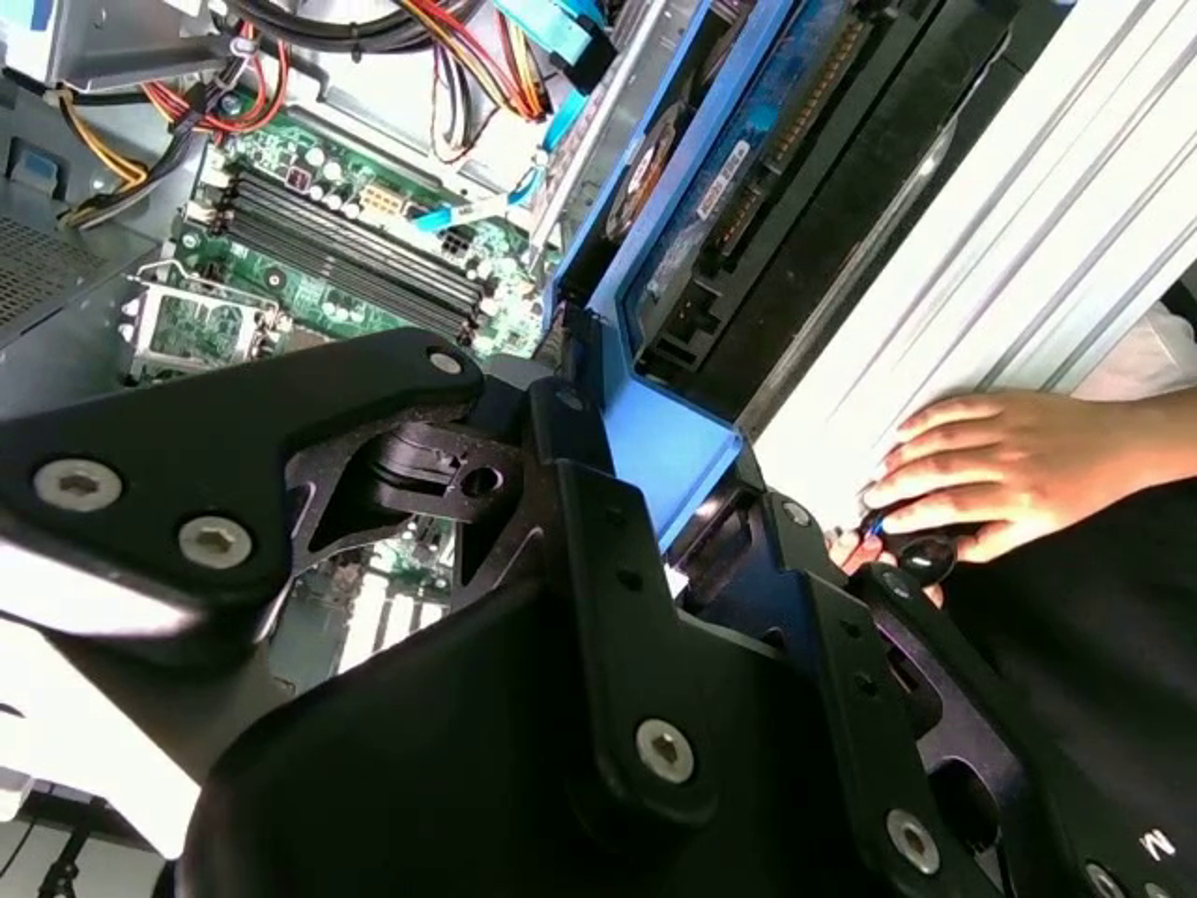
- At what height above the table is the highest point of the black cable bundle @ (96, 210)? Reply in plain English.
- Measured up from the table, the highest point of the black cable bundle @ (96, 210) is at 5.1 cm.
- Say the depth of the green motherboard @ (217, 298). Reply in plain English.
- The green motherboard @ (217, 298) is at a depth of 38.2 cm.
